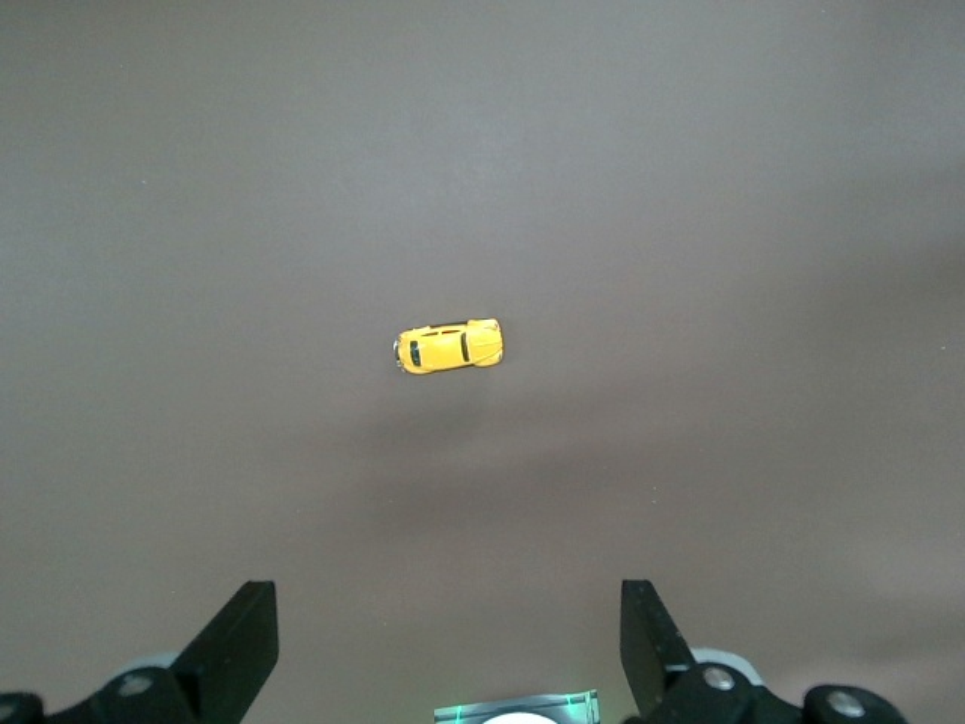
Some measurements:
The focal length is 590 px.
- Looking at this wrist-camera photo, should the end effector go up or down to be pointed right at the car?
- Up.
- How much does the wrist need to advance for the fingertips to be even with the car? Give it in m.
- 0.425 meters.
